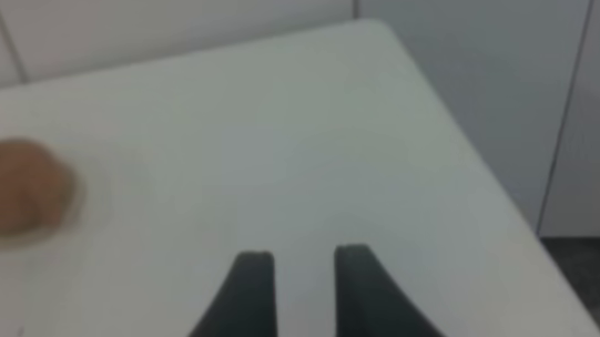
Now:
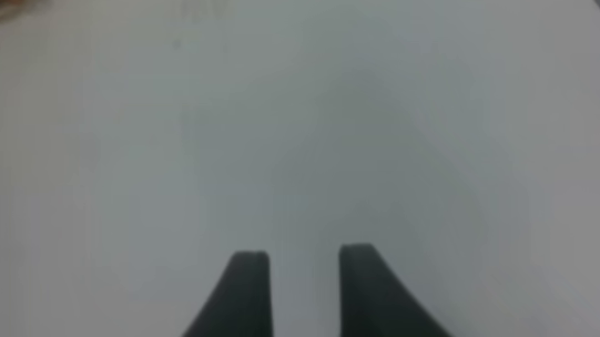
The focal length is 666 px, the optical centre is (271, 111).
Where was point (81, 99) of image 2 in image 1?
[103, 316]
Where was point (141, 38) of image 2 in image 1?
[158, 259]
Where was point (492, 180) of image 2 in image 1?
out of view
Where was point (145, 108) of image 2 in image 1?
[160, 326]
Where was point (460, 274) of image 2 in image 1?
out of view
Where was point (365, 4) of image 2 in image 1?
[349, 234]
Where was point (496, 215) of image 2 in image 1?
out of view
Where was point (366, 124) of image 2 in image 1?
out of view
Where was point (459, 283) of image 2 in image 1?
out of view
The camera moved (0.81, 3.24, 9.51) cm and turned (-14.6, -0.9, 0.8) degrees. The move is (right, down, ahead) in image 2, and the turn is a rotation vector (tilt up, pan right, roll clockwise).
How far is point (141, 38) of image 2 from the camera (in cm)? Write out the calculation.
Match in image 1: (158, 259)
Lens distortion: small
With the camera's turn undone = (158, 259) rotated by (14.6, 0.9, -0.8) degrees = (172, 88)
Shift in y = 88 − 38 = 50 px
Pixels from centre = 88 − 111 = -23 px
Depth = (focal length × move down − pixels from centre × move ahead) ÷ shift = (666 × 3.24 − (-23) × 9.51) ÷ 50 = (2157.84 − (-218.73)) ÷ 50 = 2376.57 ÷ 50 = 47.5 cm
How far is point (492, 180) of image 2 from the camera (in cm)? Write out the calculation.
Match in image 1: out of view, so can't triangulate
Depth by eye ≈ 37.2 cm
